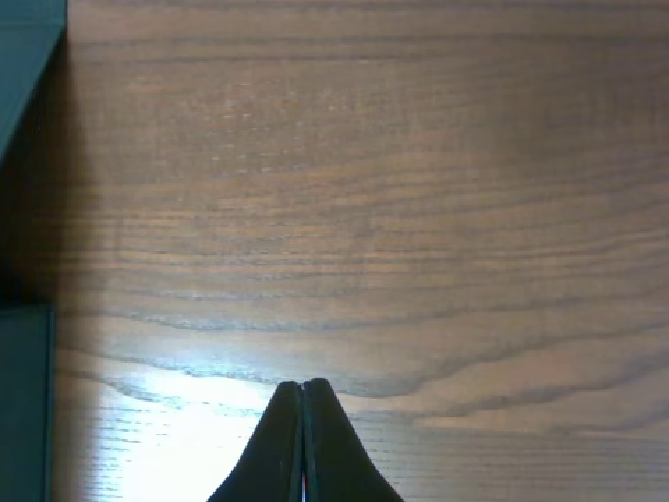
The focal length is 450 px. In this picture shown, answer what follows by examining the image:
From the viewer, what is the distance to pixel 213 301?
0.247 meters

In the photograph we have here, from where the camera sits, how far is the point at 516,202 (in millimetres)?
233

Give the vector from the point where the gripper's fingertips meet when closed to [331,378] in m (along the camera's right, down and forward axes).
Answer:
(0.006, 0.033, 0.147)

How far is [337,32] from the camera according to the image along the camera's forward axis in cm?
23.9

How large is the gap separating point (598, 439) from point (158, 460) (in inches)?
9.14

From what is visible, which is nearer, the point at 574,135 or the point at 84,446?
the point at 574,135

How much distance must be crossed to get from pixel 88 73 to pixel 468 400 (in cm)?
27.9

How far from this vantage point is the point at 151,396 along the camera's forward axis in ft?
0.824

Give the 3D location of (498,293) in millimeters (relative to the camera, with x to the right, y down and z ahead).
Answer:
(82, 21, 234)

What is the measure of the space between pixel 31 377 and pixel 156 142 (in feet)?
0.492

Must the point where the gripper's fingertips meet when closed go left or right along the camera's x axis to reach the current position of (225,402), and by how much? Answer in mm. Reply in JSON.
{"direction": "left", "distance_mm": 53}

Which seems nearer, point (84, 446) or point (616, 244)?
point (616, 244)

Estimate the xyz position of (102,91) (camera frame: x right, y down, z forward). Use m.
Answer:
(-0.135, -0.093, 0.251)

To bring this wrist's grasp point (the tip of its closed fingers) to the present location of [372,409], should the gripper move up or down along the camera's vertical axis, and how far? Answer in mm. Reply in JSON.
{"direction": "down", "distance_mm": 49}

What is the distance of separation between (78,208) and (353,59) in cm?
17.8

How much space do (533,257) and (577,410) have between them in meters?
0.078

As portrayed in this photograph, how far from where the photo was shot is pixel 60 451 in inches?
10.11

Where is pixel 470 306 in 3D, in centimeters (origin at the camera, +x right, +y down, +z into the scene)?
(6.8, 2.8, 23.5)

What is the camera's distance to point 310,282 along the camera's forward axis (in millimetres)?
242

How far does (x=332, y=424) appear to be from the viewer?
0.072 metres

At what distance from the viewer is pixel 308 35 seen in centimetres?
24.1

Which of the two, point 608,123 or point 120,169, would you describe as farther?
point 120,169

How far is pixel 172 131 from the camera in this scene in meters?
0.248

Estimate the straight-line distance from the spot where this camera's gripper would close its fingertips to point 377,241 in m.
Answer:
0.153

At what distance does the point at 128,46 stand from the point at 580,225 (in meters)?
0.261
